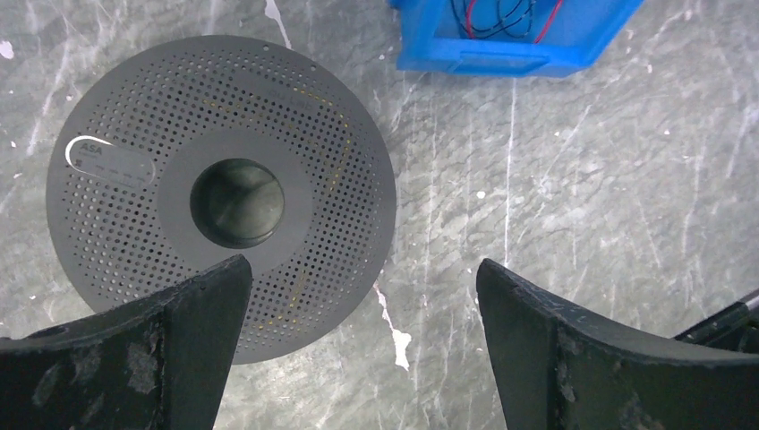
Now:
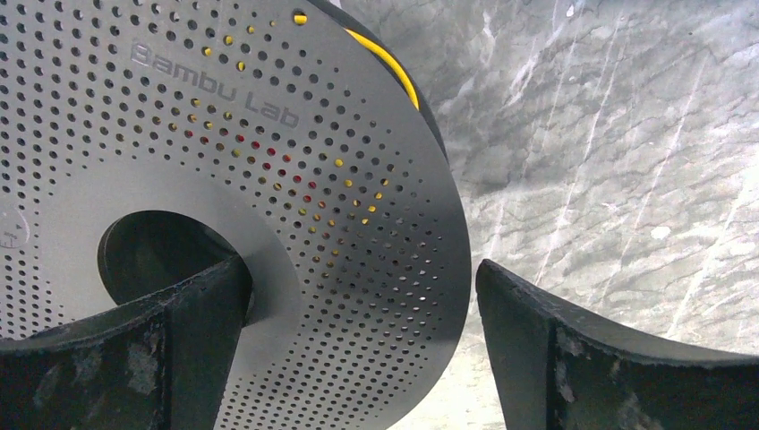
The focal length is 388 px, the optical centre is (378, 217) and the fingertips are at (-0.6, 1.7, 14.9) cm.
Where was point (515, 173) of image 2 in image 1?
[403, 167]
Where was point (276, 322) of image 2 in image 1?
[296, 222]
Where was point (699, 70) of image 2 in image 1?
[469, 113]
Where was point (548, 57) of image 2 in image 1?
[405, 109]
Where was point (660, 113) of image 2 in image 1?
[460, 133]
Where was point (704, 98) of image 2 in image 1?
[476, 125]
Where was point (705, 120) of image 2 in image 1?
[480, 135]
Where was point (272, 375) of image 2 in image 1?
[293, 263]
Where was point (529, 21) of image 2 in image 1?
[394, 93]
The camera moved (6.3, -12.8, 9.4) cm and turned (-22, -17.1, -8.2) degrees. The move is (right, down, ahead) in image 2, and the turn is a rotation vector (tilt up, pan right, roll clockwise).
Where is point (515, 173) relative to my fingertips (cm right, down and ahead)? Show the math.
Same point in image 1: (403, 167)
Lens distortion: small
Without the rotation = (403, 167) rotated by (22, 17.1, 8.2) degrees = (560, 2)
Shift in y = 2 - 173 = -171 px
Pixels from centre = 2 - 217 = -215 px
Depth = (focal length × move down - pixels from centre × move ahead) / shift = (388 × (-12.8) - (-215) × 9.4) / (-171) = (-4966.4 - (-2021)) / (-171) = -2945.4 / (-171) = 17.2 cm
Right of the camera = (x - centre x) × depth / focal length = (515 - 378) × 17.2 / 388 = 6.1 cm
Down from the camera = (y - centre y) × depth / focal length = (173 - 217) × 17.2 / 388 = -2.0 cm
From the fingertips = (right, down, depth) - fingertips = (6.1, -2.0, 17.2) - (-0.6, 1.7, 14.9) = (6.7, -3.7, 2.3) cm
Is that point where the fingertips would close? no
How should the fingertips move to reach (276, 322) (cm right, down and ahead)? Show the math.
Same point in image 1: (296, 222)
Lens distortion: small
Without the rotation = (296, 222) rotated by (22, 17.1, 8.2) degrees = (424, 63)
Shift in y = 63 - 322 = -259 px
Pixels from centre = 63 - 217 = -154 px
Depth = (focal length × move down - pixels from centre × move ahead) / shift = (388 × (-12.8) - (-154) × 9.4) / (-259) = (-4966.4 - (-1447.6)) / (-259) = -3518.8 / (-259) = 13.6 cm
Right of the camera = (x - centre x) × depth / focal length = (276 - 378) × 13.6 / 388 = -3.6 cm
Down from the camera = (y - centre y) × depth / focal length = (322 - 217) × 13.6 / 388 = 3.7 cm
From the fingertips = (right, down, depth) - fingertips = (-3.6, 3.7, 13.6) - (-0.6, 1.7, 14.9) = (-3.0, 2.0, -1.3) cm
Is that point where the fingertips would close? maybe
